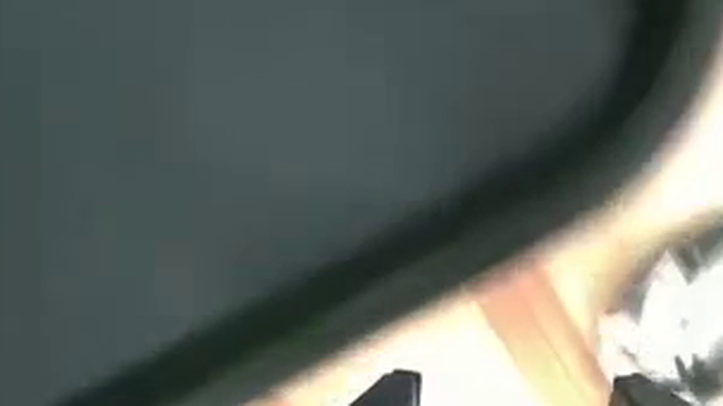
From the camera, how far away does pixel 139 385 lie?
0.674 ft

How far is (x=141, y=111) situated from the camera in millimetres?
207

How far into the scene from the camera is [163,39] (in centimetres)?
20.6

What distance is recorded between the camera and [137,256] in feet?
0.681

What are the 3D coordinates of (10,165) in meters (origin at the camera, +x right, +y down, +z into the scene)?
(-0.089, -0.009, 0.213)

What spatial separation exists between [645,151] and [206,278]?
113 mm

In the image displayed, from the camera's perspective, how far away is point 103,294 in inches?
8.22

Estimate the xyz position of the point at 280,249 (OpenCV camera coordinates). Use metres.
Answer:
(-0.020, 0.012, 0.203)

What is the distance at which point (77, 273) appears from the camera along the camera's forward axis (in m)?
0.210

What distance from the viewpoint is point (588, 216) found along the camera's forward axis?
0.570 ft

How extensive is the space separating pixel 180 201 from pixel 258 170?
22mm

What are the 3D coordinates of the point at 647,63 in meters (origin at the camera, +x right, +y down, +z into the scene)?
(0.069, -0.034, 0.186)

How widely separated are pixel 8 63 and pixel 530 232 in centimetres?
13.9

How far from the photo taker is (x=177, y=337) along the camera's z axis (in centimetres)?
20.6

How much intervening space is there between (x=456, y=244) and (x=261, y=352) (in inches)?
2.09

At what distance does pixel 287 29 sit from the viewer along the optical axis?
202 mm

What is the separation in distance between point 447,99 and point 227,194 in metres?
0.060
